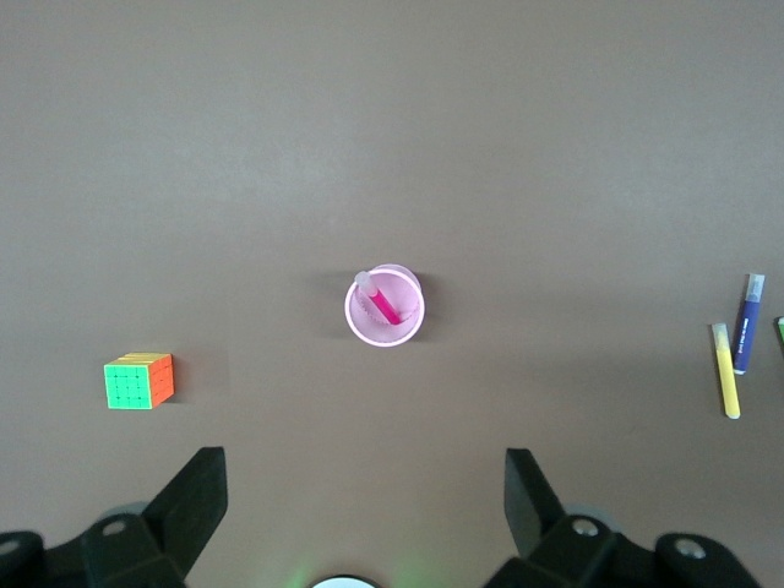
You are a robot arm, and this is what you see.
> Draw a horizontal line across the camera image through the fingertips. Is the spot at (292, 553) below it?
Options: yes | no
yes
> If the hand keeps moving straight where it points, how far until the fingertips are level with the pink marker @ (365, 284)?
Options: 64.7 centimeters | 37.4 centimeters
37.4 centimeters
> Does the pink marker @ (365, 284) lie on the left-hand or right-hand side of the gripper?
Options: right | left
left
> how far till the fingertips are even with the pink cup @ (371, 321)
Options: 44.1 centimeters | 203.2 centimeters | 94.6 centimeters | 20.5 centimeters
44.1 centimeters
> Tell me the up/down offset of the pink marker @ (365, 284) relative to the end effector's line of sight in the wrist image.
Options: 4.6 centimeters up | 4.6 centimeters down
4.6 centimeters up
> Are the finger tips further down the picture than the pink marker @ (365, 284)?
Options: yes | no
yes
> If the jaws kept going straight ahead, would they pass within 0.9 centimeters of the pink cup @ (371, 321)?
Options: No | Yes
No
